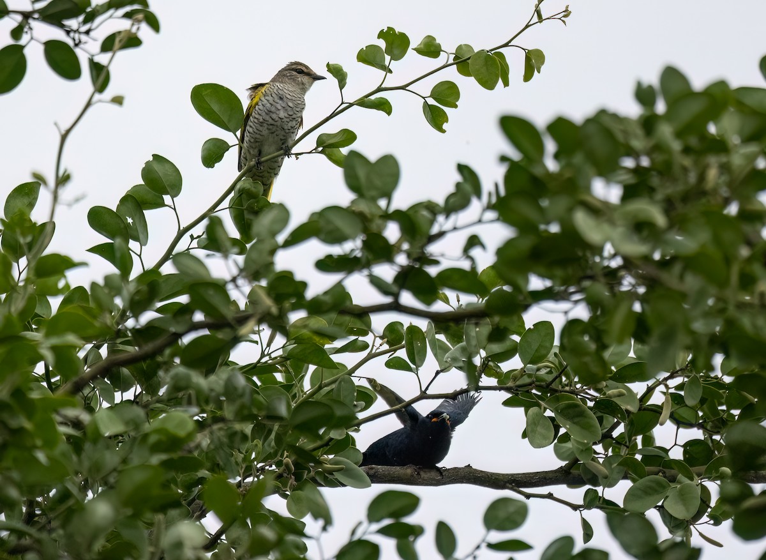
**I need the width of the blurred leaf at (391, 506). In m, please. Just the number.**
0.03

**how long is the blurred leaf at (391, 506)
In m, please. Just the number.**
0.06

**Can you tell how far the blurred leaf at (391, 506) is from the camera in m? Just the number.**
1.34

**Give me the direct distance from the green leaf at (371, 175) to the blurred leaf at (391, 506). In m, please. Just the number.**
0.37

